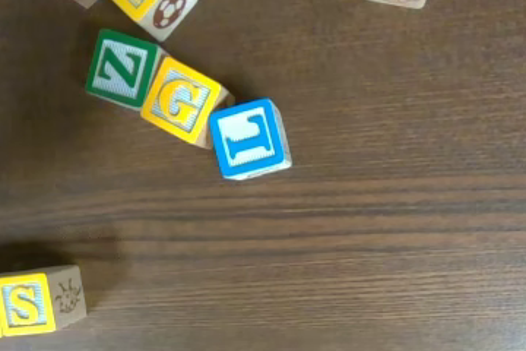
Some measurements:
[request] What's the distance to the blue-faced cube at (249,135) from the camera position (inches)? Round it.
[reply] around 9 in
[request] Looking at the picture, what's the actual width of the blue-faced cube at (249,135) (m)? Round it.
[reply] around 0.03 m
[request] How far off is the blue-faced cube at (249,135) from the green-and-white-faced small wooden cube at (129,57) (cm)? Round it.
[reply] around 7 cm
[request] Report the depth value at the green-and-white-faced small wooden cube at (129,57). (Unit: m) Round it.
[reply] around 0.22 m
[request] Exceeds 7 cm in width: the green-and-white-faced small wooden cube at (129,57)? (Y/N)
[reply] N
